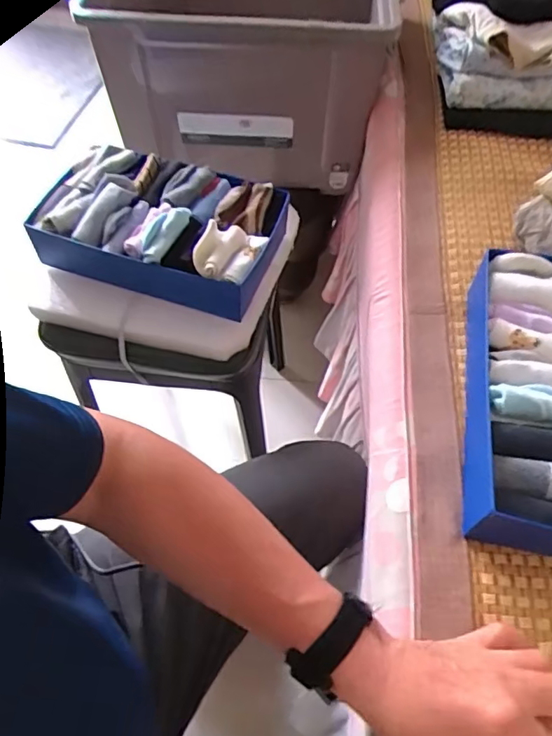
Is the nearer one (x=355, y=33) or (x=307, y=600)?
(x=307, y=600)

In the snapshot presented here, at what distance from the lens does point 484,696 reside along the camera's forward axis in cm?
33.8

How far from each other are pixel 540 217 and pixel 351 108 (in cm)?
51.5

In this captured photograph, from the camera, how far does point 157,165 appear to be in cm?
73.5

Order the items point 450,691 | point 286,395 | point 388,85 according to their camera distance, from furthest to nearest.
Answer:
point 286,395, point 388,85, point 450,691

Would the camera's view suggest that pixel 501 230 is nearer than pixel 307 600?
No

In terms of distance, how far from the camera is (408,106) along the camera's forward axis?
0.92 m

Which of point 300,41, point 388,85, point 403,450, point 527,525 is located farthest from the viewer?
point 388,85

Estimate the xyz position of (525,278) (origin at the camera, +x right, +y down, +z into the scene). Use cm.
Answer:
(26.5, -9.5, 56.4)

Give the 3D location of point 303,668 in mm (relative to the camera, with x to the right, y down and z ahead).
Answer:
(19, 207, 365)

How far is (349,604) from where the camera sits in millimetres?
375

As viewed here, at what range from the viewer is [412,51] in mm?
837

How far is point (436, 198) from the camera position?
75.2 centimetres

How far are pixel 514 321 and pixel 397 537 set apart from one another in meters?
0.25

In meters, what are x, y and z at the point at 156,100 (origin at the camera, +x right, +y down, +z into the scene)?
(-0.232, -0.519, 1.028)

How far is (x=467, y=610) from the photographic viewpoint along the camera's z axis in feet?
1.44

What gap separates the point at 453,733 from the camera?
33.1 centimetres

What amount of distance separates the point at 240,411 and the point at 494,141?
0.58 meters

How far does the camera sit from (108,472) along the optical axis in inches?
14.41

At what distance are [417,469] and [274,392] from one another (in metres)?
0.81

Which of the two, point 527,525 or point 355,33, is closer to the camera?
point 527,525

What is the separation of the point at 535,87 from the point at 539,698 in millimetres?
831

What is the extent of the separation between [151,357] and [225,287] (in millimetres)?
151
